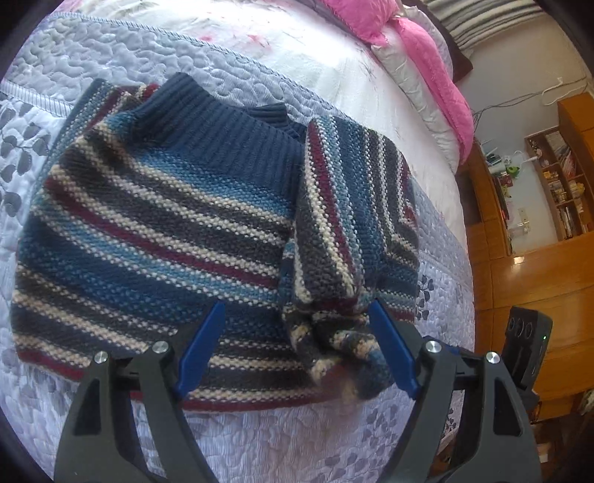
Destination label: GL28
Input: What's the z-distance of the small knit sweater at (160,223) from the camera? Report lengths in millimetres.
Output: Roughly 138 mm from the viewpoint.
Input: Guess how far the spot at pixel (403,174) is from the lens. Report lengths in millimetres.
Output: I'd estimate 211 mm.
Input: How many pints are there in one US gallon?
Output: Eight pints
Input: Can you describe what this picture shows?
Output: A two-fingered gripper reaches over a striped knitted sweater lying partly folded on a quilted bed, with wooden furniture in the background.
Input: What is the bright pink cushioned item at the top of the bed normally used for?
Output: It looks like a pillow, which is normally used to rest the head on while sleeping.
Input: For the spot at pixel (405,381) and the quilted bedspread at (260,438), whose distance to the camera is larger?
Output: The quilted bedspread at (260,438) lies farther out.
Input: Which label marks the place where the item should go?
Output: The item should go to the place labelled GL28.
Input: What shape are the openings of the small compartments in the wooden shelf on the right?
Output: The compartments have rectangular openings.
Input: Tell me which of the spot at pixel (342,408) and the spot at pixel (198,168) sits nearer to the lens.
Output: The spot at pixel (198,168) is closest.
